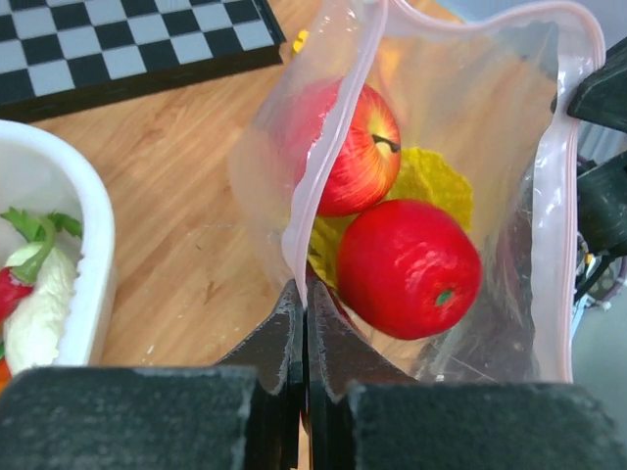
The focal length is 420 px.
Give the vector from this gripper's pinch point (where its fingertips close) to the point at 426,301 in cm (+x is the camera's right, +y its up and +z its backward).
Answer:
(5.6, -1.2, -5.1)

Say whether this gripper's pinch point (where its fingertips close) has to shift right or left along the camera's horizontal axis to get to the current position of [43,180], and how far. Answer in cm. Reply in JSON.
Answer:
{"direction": "left", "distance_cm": 20.4}

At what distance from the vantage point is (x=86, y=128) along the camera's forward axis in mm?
444

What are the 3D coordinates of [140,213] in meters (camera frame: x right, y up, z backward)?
(-0.174, 0.021, -0.424)

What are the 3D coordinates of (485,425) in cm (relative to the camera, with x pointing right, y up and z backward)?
(1.3, -1.5, -3.2)

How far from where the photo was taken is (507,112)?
0.197m

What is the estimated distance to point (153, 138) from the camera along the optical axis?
454mm

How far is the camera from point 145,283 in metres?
0.402

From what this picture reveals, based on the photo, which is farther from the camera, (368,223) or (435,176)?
(435,176)

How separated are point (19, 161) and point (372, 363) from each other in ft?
1.061

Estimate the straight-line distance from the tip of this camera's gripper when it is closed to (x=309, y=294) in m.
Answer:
0.025

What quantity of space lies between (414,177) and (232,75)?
1.092 ft

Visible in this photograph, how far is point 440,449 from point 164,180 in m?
0.447

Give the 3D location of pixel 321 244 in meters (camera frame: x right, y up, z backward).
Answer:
(0.005, -0.005, -0.241)

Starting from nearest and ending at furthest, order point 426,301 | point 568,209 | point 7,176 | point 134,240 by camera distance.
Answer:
1. point 568,209
2. point 426,301
3. point 7,176
4. point 134,240

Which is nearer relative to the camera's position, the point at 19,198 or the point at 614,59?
the point at 614,59

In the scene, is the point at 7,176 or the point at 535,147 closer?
the point at 535,147

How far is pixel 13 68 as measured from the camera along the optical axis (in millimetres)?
412

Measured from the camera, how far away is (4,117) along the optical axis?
1.356 ft

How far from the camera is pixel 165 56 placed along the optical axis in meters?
0.447

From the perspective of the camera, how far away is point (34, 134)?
0.280 meters

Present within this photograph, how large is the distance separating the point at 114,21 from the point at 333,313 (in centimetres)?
47.6

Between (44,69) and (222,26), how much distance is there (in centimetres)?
18.8

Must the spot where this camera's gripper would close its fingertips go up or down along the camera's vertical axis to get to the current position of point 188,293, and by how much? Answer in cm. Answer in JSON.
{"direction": "down", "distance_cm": 3.7}

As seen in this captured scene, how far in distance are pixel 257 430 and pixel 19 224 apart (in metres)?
0.425

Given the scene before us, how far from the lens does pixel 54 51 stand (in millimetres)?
426

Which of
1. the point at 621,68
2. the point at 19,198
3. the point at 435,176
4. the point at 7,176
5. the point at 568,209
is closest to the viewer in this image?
the point at 621,68
